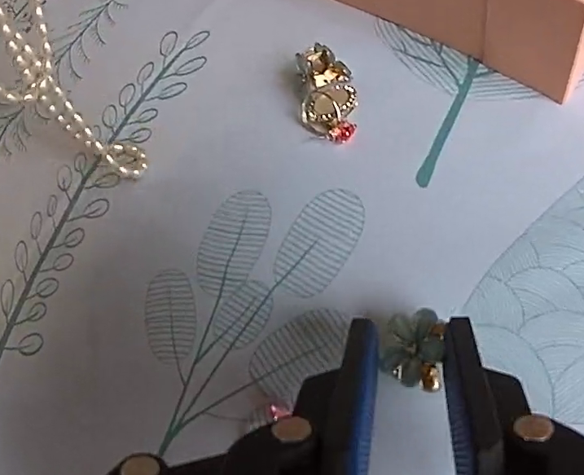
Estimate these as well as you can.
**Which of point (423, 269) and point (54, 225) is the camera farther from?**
Between point (423, 269) and point (54, 225), the one lying at greater depth is point (54, 225).

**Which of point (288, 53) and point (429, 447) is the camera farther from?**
Between point (288, 53) and point (429, 447), the one lying at greater depth is point (288, 53).

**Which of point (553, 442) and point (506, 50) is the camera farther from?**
Between point (553, 442) and point (506, 50), the one lying at greater depth is point (506, 50).

